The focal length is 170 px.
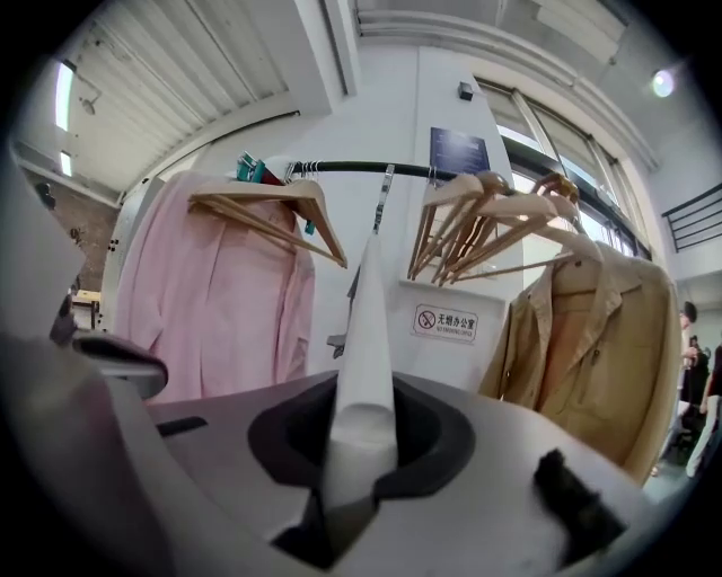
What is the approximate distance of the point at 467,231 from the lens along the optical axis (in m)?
0.350

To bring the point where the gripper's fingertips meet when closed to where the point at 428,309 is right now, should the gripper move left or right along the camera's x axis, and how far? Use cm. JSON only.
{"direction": "right", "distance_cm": 25.2}

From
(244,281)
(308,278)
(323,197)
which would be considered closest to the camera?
(244,281)

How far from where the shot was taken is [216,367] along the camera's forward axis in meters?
0.227

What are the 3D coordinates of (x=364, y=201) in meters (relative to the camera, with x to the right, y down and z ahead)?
(0.013, -0.376, 0.698)

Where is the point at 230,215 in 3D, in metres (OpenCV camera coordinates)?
(-0.224, -0.122, 0.236)

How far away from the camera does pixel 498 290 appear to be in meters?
0.556

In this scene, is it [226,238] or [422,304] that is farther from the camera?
[422,304]

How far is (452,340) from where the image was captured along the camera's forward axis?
577 millimetres

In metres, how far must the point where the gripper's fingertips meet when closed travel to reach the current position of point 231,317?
0.272

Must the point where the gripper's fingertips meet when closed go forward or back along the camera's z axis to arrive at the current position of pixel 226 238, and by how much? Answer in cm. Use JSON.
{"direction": "forward", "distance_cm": 14.2}

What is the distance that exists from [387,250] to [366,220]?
0.535 feet

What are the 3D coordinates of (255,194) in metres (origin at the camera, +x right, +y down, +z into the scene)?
(-0.171, -0.149, 0.228)

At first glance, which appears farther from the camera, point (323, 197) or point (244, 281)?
point (323, 197)

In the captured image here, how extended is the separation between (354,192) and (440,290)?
0.560 m

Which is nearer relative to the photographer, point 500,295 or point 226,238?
point 226,238

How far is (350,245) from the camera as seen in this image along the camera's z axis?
67.8 cm

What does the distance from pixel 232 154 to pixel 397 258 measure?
1481 millimetres

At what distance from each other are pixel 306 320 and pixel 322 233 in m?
0.260

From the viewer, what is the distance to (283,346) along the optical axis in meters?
0.393

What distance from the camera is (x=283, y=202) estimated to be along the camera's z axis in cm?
38.2

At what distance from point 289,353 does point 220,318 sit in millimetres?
223

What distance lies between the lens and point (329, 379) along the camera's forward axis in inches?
3.65

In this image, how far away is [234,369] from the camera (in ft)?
0.836

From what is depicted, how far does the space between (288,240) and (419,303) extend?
1.591 ft

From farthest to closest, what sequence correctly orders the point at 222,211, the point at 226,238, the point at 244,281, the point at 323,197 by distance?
the point at 323,197 > the point at 244,281 > the point at 226,238 > the point at 222,211

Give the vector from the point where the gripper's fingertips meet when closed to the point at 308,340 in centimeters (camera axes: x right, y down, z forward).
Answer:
(-15.5, 11.1, 38.5)
